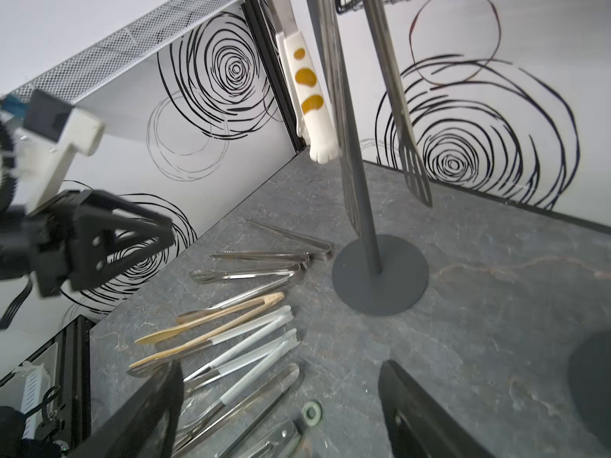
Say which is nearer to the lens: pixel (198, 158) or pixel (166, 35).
pixel (166, 35)
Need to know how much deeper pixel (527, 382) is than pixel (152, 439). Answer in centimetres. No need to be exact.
approx. 21 cm
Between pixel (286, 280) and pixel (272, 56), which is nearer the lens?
pixel (286, 280)
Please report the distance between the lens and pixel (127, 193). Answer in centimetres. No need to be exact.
approx. 55 cm
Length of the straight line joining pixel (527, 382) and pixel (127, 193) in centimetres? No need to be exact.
approx. 73 cm
